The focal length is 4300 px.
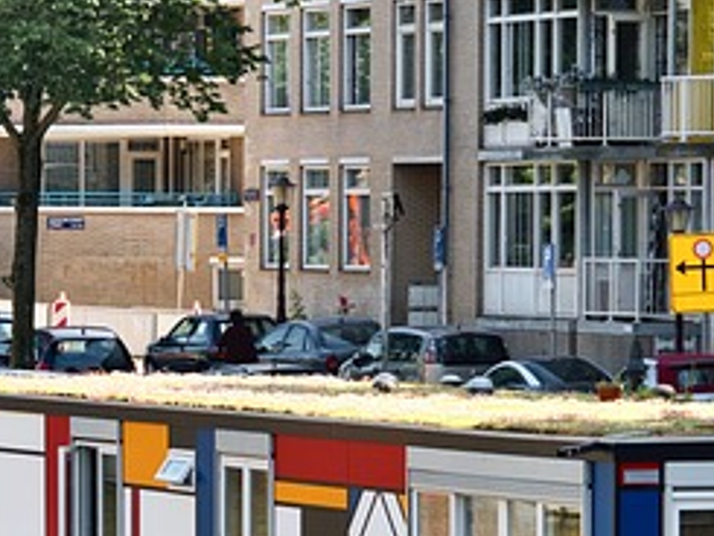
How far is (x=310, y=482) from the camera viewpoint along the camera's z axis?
43427 mm

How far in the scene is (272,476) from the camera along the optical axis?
44.2 m

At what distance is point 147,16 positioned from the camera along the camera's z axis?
75016mm

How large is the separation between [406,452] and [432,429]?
651 millimetres

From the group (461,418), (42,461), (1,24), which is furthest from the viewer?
(1,24)

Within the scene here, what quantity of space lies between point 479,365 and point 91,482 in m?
31.0

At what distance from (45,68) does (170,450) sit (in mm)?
28866

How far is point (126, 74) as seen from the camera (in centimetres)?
7505

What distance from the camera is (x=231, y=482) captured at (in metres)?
45.1

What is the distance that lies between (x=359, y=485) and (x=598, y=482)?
186 inches

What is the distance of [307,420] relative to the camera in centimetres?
4329

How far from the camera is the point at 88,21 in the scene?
7381 centimetres

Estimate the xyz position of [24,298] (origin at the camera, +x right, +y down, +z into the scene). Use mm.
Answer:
(-5912, 543, 76416)

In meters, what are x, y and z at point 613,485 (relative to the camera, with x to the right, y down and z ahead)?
(2.27, 1.92, 38.01)

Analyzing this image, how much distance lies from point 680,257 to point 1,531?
8.60 metres

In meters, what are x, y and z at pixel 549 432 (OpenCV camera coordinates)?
(1.75, 1.50, 39.20)

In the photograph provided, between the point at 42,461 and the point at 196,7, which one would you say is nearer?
the point at 42,461

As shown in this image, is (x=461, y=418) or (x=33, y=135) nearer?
(x=461, y=418)

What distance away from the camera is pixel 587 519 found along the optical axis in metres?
38.2

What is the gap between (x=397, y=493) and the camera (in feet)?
136

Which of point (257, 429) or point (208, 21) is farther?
point (208, 21)

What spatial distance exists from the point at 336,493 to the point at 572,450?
17.1ft

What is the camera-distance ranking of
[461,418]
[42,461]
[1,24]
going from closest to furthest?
[461,418] → [42,461] → [1,24]
